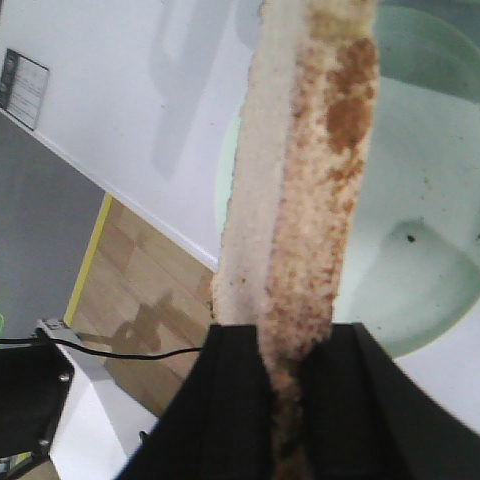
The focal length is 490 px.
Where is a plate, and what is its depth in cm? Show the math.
Position in the image: (435, 222)
Endpoints: (414, 349), (460, 33)
Size in the image = sqrt((460 - 414)**2 + (349 - 33)**2) = 319 px
True size ~ 14.5 cm
Distance from the camera = focal length * true size / size in the image = 490 * 14.5 / 319 = 22.3 cm
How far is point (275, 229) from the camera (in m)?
0.10
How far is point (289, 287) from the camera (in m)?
0.10
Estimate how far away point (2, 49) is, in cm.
63.0
